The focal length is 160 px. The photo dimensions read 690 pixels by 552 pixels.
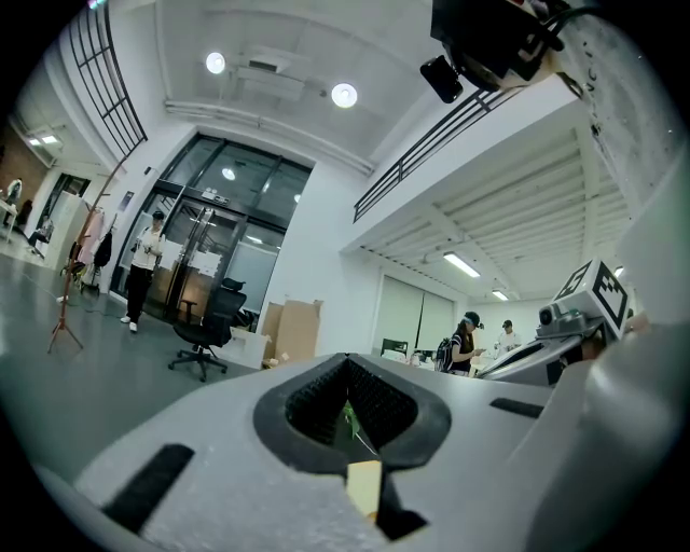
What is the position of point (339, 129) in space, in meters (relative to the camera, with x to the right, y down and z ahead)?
(-0.160, -3.343, 3.022)

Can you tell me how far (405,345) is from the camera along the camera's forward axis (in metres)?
3.309

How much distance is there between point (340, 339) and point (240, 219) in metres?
3.253

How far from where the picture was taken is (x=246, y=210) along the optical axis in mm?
2998

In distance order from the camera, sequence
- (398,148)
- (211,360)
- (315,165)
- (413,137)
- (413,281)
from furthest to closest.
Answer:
1. (413,281)
2. (315,165)
3. (398,148)
4. (413,137)
5. (211,360)

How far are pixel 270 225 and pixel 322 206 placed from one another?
1.238m

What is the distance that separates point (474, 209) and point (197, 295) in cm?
469.8

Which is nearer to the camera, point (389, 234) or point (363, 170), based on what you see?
point (389, 234)

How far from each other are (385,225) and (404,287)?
2.387 meters

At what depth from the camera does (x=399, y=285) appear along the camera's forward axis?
13.832ft

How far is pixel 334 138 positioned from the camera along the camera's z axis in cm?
325.9

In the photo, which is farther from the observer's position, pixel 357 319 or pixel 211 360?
pixel 357 319

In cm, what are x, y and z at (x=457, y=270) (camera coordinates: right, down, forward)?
(272.9, -11.0, 353.1)

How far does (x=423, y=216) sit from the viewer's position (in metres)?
2.023

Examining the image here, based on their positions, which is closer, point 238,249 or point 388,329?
point 238,249

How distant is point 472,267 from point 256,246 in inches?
168.71

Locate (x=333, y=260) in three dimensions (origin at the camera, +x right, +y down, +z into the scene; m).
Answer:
(-0.261, -0.301, 3.410)

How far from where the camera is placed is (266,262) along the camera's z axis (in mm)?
3110

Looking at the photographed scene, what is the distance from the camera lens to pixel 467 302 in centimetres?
518.9

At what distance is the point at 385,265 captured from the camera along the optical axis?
3957 millimetres

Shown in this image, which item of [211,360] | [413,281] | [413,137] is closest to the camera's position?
[211,360]

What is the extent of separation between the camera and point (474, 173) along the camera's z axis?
3.750 feet

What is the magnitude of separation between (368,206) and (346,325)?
2.512 m
